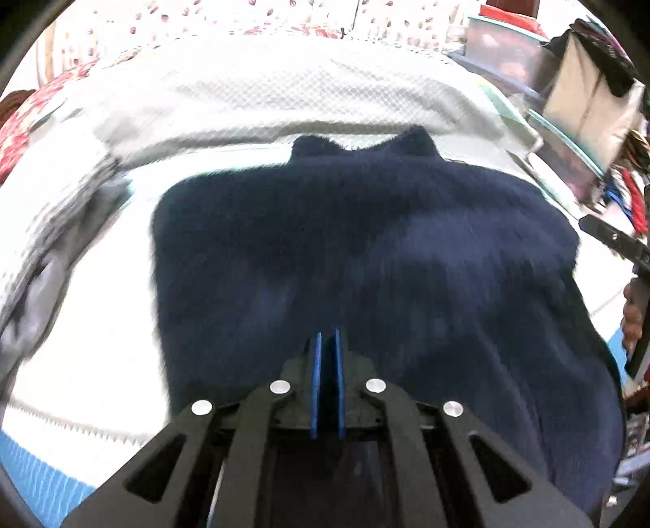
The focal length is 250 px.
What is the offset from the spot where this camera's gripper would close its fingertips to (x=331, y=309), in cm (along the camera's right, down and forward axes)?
(0.3, -1.7, 0.2)

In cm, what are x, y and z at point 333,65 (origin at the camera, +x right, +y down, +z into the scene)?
(1.4, -39.2, 34.1)

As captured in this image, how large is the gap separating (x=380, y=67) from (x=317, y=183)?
1.375ft

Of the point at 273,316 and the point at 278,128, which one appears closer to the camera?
the point at 273,316

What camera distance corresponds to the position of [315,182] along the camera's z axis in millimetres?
152

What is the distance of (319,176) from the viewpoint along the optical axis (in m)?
0.153

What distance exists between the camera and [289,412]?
6.8cm

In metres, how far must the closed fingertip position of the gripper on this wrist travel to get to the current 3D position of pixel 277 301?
0.033

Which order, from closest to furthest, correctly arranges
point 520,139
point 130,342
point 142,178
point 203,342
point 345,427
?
1. point 345,427
2. point 203,342
3. point 130,342
4. point 142,178
5. point 520,139

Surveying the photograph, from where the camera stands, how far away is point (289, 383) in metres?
0.077

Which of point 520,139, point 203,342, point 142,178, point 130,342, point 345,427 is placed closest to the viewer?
point 345,427

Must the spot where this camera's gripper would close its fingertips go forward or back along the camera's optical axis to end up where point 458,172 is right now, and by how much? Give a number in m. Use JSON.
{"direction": "forward", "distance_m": 0.054}

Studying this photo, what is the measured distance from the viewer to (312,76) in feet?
1.128

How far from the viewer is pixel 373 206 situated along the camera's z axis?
0.153 meters

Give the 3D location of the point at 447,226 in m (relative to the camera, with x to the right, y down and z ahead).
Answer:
(0.086, -0.035, 0.159)

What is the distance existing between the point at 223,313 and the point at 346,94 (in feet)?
1.418

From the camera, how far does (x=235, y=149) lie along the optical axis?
1.140ft

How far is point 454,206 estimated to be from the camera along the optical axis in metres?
0.168

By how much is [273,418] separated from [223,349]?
0.223ft

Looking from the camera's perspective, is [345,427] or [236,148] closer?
[345,427]

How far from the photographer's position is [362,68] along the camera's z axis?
0.350 m

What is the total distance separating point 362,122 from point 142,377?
0.486m

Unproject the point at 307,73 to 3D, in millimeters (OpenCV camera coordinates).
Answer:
(-33, -365, 341)

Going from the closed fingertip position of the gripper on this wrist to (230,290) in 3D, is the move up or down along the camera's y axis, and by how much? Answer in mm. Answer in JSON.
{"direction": "up", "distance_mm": 27}

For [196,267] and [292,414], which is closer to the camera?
[292,414]

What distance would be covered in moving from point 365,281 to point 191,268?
0.346 ft

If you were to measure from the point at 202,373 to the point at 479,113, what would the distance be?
0.683 metres
